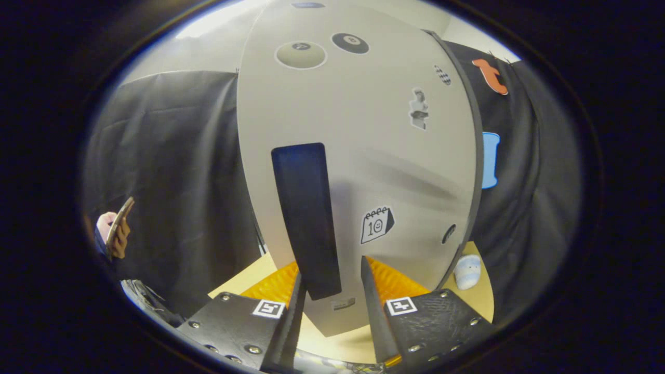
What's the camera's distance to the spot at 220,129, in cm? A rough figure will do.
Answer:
about 59 centimeters
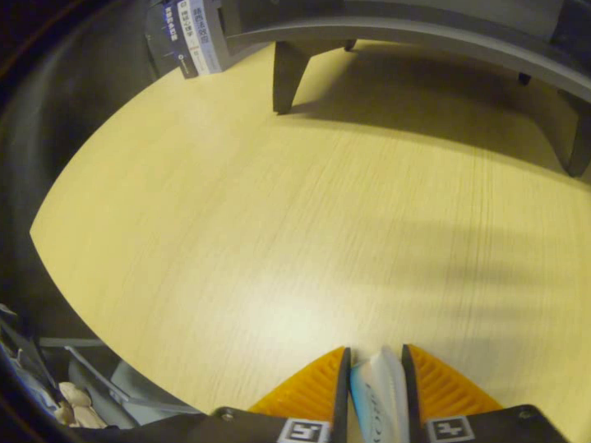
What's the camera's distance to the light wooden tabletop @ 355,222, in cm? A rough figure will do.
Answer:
about 18 centimeters
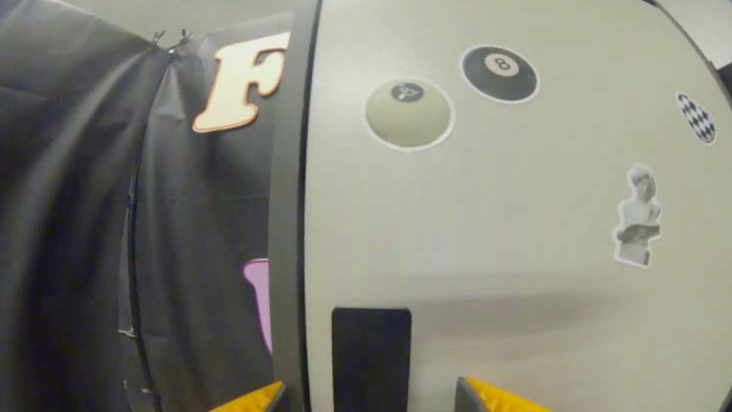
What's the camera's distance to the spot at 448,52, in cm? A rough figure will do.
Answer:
about 18 centimeters
